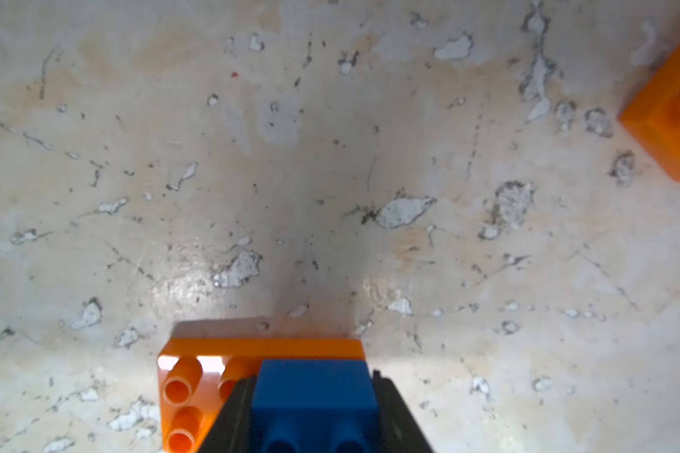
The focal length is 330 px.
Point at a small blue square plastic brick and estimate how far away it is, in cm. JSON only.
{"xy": [314, 405], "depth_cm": 7.6}
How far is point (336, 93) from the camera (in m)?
0.094
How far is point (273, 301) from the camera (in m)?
0.107
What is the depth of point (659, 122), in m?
0.093
